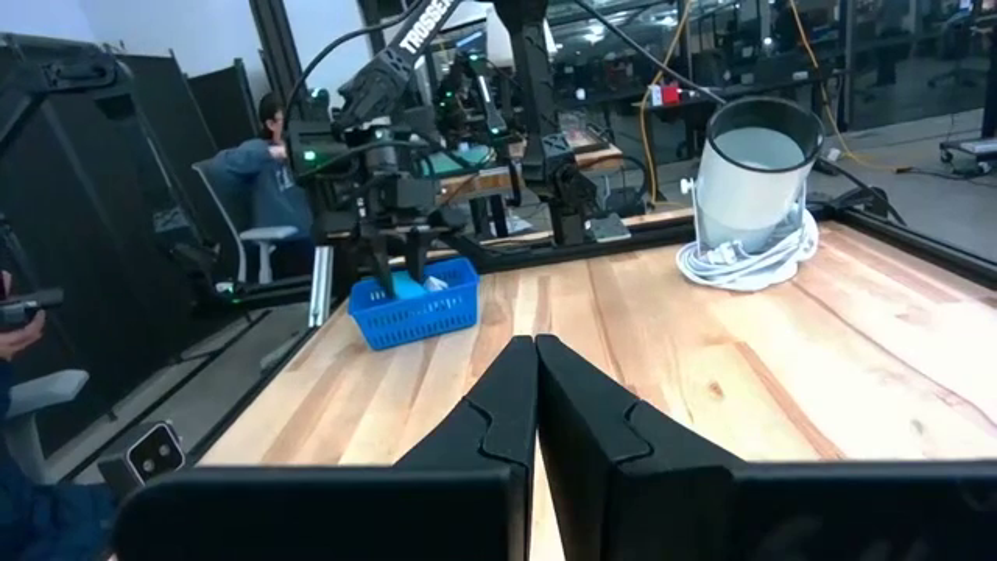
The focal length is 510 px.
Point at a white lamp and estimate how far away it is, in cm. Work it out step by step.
Position in the image: (756, 226)
Endpoints: (744, 288), (760, 99)
Size in the image = sqrt((760 - 744)**2 + (288 - 99)**2) = 190 px
Actual size ~ 20.6 cm
Depth = focal length * actual size / size in the image = 510 * 20.6 / 190 = 55.3 cm
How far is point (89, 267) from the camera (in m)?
2.370
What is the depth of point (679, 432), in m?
0.065
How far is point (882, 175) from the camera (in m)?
3.675
